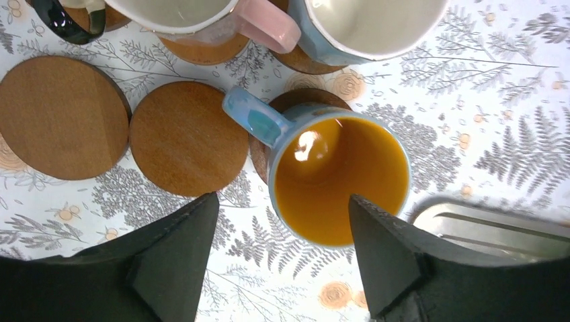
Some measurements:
If the photo is revealed on screen with a downward wipe, which of the light blue cup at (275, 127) or the cream faceted mug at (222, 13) shows up first? the cream faceted mug
A caption banner slides in from one edge of the photo. From which edge, top or bottom, must it come to cover the cream faceted mug before the light blue cup? top
